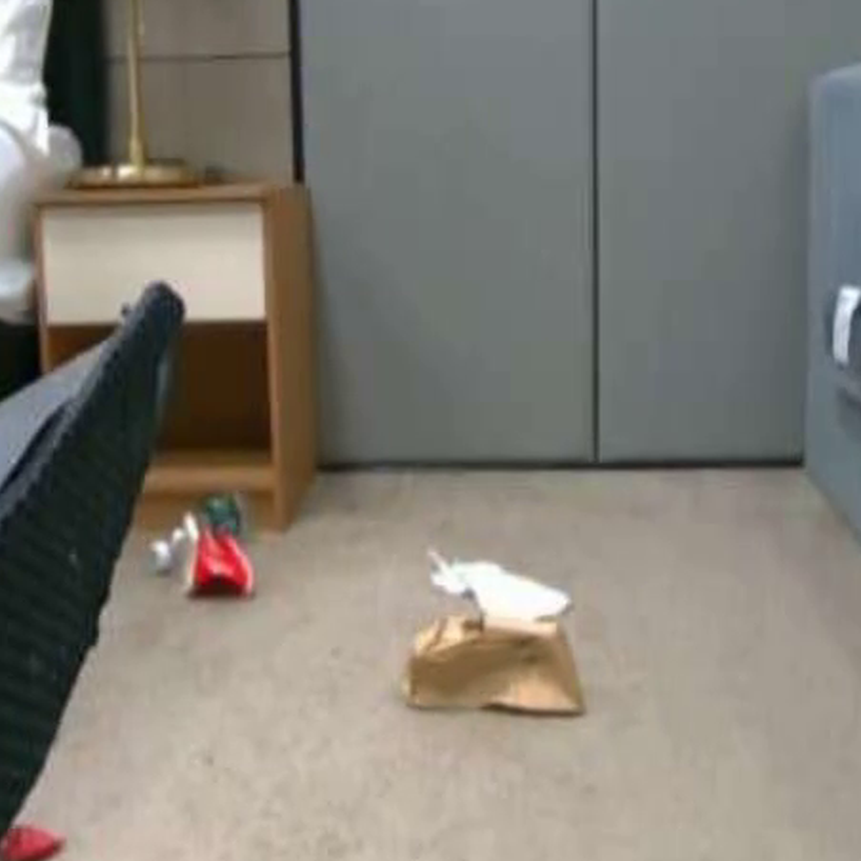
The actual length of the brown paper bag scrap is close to 18.2 centimeters.
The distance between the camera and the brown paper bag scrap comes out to 101.9 centimeters.
